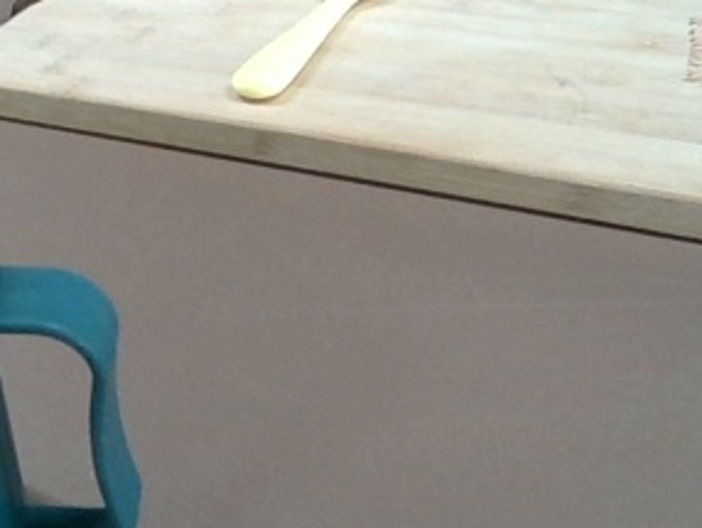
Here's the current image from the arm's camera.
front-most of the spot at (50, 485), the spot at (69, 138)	spot at (50, 485)
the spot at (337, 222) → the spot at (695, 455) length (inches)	5.6
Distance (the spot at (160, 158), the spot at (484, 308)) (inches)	5.8
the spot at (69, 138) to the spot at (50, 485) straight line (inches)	7.4
